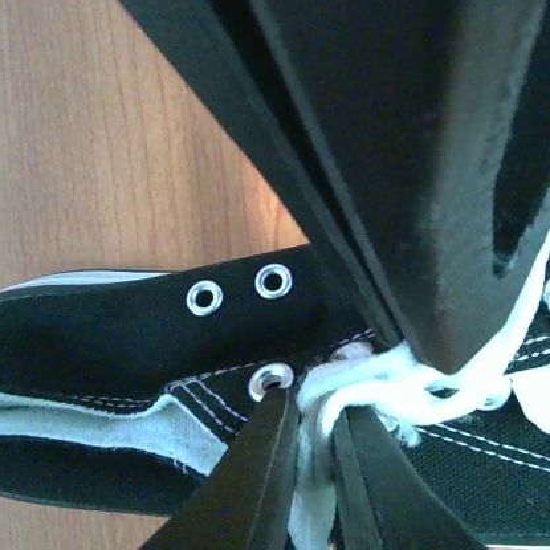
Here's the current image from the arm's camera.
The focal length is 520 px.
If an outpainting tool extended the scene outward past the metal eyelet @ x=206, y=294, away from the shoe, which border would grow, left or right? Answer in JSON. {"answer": "right"}
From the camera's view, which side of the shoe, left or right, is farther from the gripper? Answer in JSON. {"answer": "left"}
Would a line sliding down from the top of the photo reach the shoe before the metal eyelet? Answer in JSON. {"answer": "no"}
